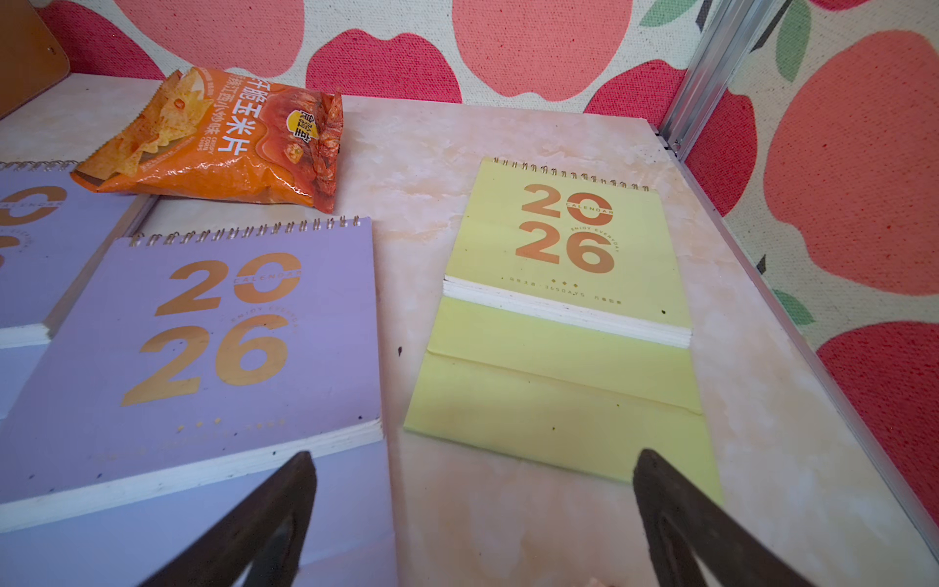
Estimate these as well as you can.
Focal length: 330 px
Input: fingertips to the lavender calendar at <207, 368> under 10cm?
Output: No
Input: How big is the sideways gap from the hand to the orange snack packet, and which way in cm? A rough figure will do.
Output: left: 17
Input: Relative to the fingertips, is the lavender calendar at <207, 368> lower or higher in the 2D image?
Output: Higher
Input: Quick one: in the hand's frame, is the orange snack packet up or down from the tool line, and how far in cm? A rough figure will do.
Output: up: 7
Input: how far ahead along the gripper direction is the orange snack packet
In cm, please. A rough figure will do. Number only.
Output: 18
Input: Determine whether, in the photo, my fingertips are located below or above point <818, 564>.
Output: Above
